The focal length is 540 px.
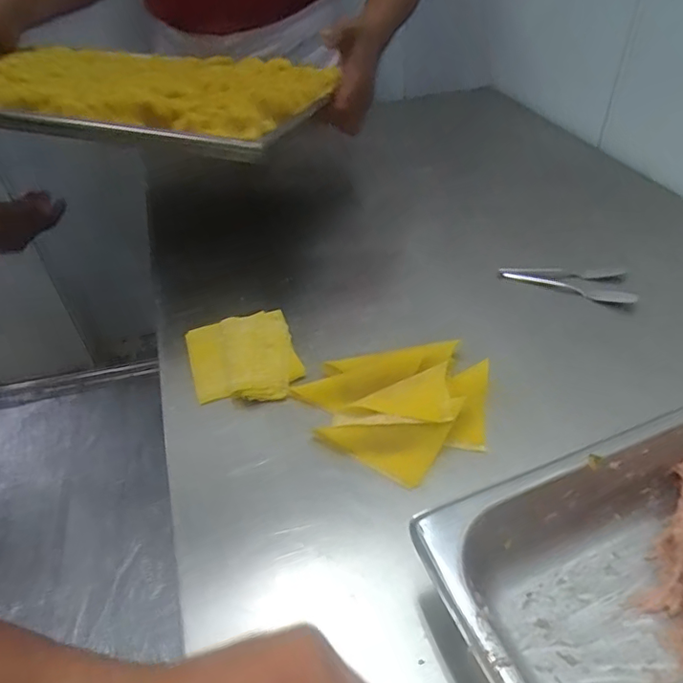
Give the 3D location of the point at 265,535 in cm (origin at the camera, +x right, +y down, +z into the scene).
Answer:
(-5.4, 13.8, 38.5)

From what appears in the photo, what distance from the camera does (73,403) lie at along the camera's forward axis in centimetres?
88.2

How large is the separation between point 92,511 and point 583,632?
0.64 metres

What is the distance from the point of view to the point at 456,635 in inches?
13.95

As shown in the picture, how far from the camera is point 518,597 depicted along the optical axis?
34.1 cm

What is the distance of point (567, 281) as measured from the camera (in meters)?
0.60

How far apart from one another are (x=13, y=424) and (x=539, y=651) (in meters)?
0.82

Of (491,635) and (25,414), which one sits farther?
(25,414)

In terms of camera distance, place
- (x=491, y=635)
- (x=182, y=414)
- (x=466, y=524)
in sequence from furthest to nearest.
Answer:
(x=182, y=414) → (x=466, y=524) → (x=491, y=635)

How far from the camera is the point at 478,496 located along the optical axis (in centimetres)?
33.0

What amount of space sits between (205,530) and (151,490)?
402 mm

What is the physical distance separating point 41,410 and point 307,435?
60.7cm

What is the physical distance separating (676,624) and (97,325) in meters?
1.51

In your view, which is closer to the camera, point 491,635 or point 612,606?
point 491,635

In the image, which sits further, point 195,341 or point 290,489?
point 195,341

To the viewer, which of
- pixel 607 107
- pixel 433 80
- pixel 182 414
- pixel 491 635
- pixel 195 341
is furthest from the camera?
pixel 433 80

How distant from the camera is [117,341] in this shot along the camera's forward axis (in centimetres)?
156.7

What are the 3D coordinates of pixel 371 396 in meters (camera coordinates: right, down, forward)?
(0.025, 0.046, 0.451)

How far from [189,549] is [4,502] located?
1.774 feet

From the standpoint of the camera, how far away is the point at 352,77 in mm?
682

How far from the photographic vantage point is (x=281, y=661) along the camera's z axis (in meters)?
0.22

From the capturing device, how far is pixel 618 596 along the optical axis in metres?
0.34

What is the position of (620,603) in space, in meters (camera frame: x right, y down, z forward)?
(0.175, 0.164, 0.339)
